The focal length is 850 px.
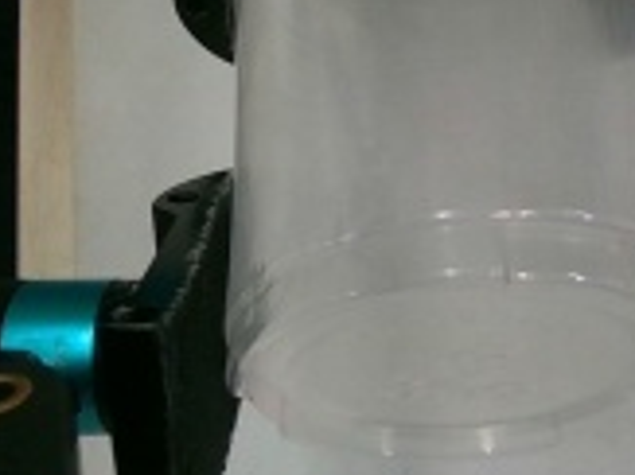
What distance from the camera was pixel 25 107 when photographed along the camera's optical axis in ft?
0.706

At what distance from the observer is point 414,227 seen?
0.072 meters

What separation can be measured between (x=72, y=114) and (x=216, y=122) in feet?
0.118

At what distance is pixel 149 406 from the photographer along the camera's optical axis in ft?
0.243

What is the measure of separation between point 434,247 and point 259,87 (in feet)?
0.091

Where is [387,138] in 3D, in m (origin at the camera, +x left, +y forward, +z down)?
(-0.006, 0.075, -0.009)

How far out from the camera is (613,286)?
71mm

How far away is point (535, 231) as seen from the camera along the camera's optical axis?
71mm

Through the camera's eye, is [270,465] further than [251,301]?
Yes

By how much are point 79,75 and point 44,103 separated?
11mm

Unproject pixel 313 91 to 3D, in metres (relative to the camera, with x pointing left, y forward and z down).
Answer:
(0.000, 0.081, -0.014)

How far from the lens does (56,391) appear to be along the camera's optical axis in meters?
0.066

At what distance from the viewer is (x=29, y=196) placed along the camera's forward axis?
0.208m

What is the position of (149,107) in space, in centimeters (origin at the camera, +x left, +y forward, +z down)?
(4.2, 21.6, -3.3)

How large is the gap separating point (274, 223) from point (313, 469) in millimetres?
122

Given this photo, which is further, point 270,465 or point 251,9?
point 270,465

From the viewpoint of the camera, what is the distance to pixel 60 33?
0.726ft

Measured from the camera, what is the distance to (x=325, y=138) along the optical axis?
0.257 ft
